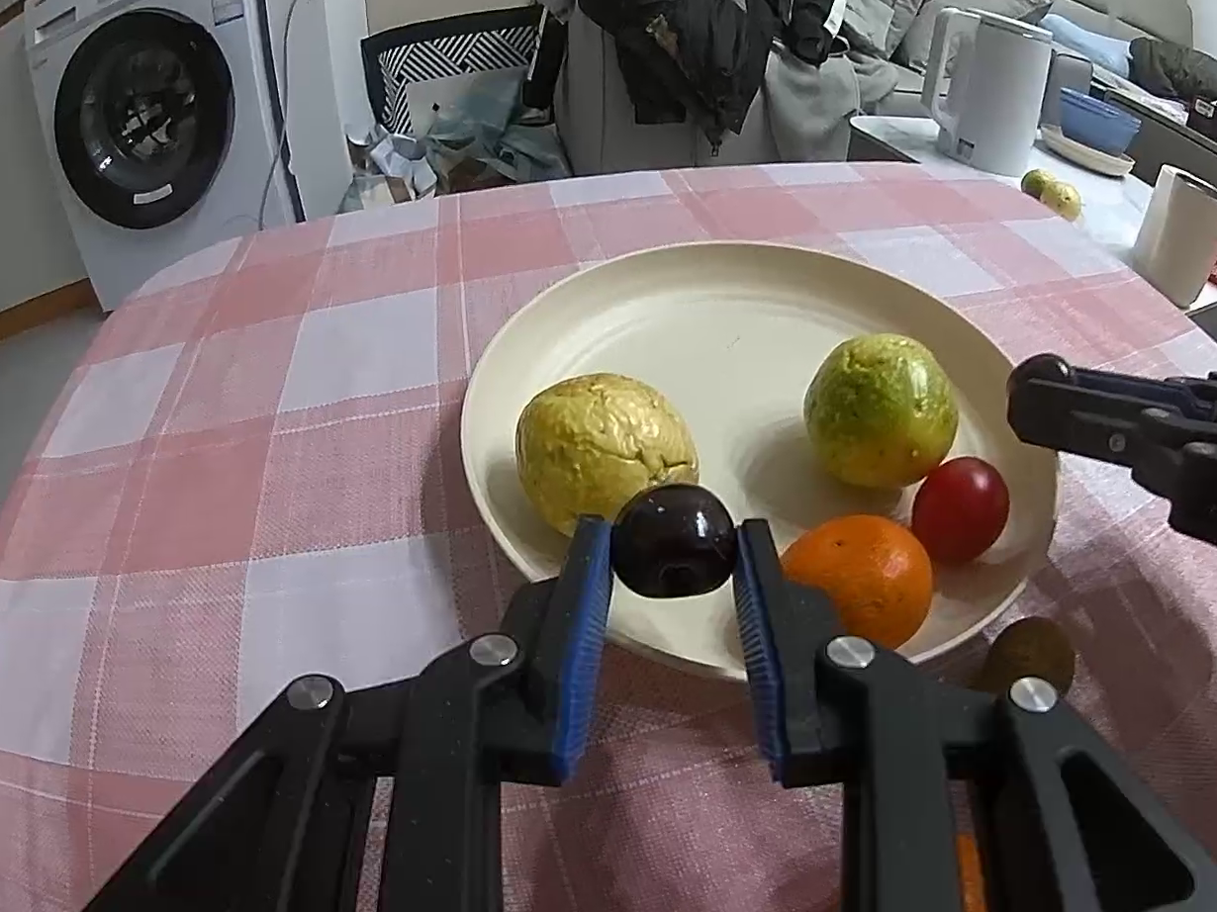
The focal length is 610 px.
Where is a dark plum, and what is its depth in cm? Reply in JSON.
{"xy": [675, 554], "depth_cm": 11.4}
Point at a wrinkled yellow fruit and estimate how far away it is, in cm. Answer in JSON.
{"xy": [603, 450], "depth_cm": 17.8}
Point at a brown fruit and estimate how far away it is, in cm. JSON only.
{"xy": [1031, 653], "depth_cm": 14.9}
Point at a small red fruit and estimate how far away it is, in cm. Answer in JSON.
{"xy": [962, 509], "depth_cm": 18.6}
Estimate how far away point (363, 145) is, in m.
1.39
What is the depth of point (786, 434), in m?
0.25
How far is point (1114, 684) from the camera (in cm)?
15.8
